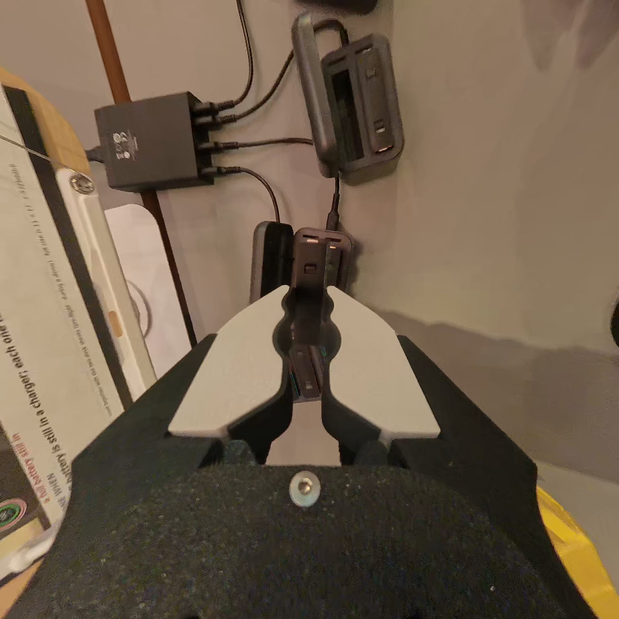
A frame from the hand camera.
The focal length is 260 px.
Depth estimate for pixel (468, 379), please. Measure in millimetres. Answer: 250 mm.
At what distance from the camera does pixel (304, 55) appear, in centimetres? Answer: 13.9 cm.
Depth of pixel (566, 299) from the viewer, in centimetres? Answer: 21.7 cm.
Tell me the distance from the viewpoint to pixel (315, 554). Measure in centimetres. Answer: 4.1 cm.
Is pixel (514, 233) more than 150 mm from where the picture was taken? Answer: Yes.
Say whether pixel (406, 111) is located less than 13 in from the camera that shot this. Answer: Yes.
